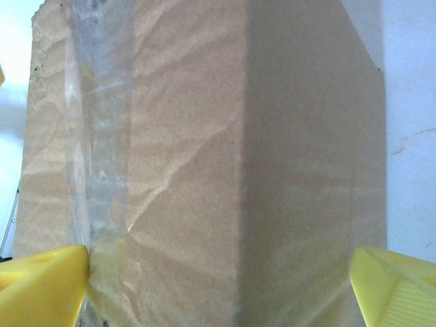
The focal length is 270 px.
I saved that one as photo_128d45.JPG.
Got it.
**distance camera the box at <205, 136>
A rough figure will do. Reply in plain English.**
It's 6 cm away.

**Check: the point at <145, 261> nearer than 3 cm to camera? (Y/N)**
N

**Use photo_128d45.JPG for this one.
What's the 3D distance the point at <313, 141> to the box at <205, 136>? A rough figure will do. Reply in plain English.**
About 4 cm, straight-line.

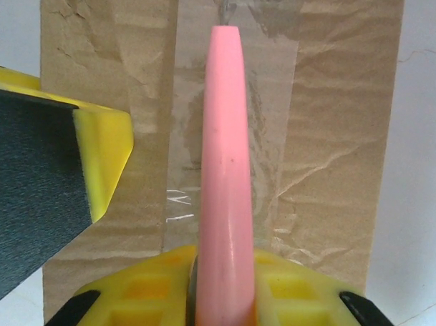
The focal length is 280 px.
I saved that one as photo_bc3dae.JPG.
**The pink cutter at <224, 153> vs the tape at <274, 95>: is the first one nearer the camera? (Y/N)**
Y

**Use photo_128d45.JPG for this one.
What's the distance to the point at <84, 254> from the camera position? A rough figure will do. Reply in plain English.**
9 cm from the camera.

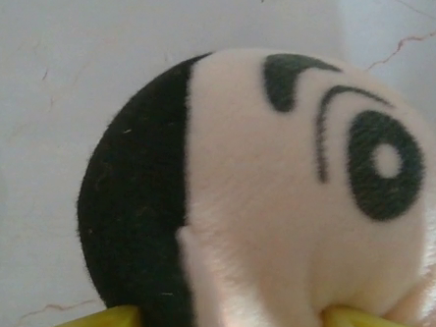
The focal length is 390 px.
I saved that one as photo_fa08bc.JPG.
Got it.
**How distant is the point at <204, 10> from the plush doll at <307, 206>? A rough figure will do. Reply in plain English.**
Straight line: 12 cm.

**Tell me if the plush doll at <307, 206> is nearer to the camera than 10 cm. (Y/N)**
Y

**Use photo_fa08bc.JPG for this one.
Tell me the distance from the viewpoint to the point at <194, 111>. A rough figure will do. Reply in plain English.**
Around 8 cm.

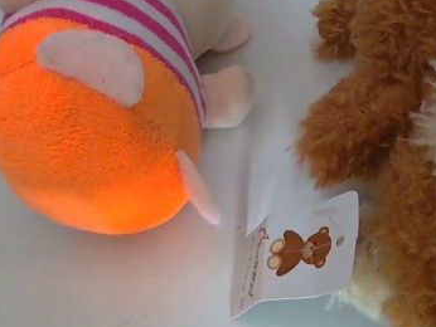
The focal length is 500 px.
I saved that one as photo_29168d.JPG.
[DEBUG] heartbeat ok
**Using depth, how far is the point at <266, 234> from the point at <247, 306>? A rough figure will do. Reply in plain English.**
Looks like 2 cm.

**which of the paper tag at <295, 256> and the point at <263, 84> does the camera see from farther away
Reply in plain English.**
The point at <263, 84> is more distant.

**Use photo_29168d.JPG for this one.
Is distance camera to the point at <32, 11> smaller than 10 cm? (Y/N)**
N

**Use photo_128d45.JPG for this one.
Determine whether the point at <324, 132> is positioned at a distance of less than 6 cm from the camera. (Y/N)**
N

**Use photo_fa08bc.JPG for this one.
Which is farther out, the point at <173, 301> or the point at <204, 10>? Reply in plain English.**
The point at <204, 10> sits farther back.

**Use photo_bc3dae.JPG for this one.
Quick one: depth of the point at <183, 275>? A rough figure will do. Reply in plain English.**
Roughly 7 cm.

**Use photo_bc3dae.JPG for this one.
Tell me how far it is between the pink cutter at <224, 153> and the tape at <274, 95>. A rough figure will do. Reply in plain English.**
I'd say 5 cm.

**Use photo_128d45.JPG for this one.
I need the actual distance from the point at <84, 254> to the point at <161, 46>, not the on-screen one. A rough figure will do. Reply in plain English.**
approx 7 cm

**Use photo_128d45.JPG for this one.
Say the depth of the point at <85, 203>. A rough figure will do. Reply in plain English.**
Depth: 9 cm.

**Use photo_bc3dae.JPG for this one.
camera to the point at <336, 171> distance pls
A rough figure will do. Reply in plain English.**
Roughly 11 cm from the viewpoint.

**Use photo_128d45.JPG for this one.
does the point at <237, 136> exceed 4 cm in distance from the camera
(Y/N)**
Y

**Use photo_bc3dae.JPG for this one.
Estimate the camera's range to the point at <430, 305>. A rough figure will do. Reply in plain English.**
Approximately 31 cm.

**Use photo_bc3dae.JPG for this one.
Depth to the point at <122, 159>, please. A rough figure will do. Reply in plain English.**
The depth is 10 cm.

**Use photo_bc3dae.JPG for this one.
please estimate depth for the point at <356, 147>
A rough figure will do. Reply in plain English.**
Close to 11 cm.

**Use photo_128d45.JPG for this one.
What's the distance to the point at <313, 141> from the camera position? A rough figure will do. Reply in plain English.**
About 8 cm from the camera.

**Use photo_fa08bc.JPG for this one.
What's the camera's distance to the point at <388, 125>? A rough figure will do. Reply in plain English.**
Roughly 9 cm from the viewpoint.

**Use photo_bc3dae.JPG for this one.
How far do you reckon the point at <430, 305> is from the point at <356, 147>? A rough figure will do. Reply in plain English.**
Approximately 31 cm.

